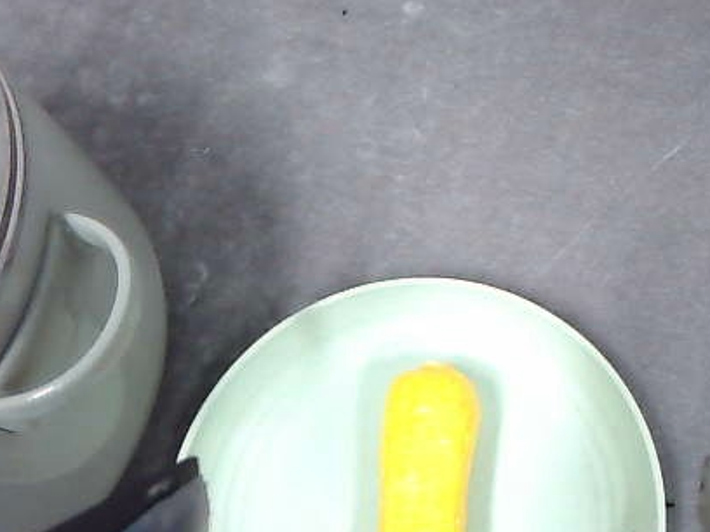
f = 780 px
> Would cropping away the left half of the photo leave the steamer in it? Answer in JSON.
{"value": "no"}
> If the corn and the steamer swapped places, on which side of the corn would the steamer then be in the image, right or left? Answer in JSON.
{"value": "right"}
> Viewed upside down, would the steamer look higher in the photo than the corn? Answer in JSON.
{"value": "no"}
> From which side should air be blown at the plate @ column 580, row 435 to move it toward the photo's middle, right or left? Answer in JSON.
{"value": "right"}
